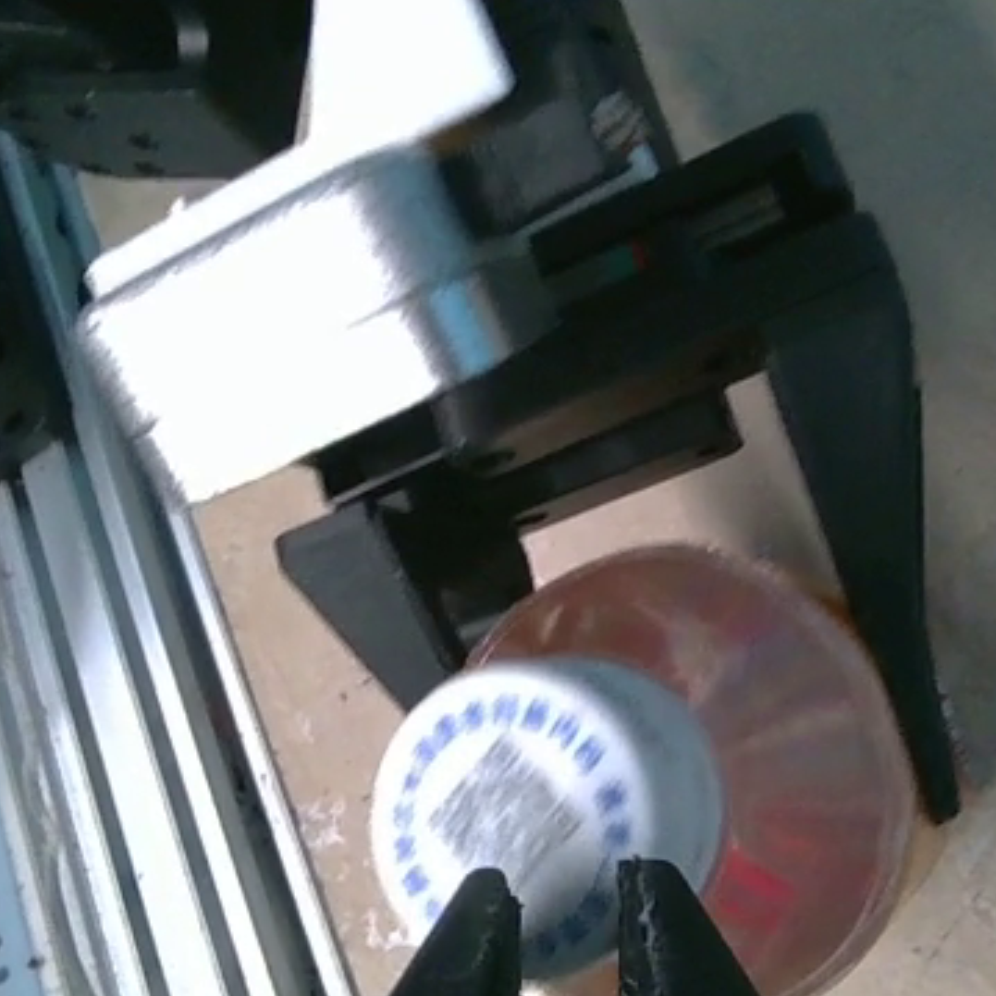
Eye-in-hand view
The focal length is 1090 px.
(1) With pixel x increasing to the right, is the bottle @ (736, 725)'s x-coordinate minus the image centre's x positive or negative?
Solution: positive
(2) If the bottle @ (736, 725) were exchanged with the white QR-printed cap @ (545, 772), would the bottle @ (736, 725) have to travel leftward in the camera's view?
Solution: yes
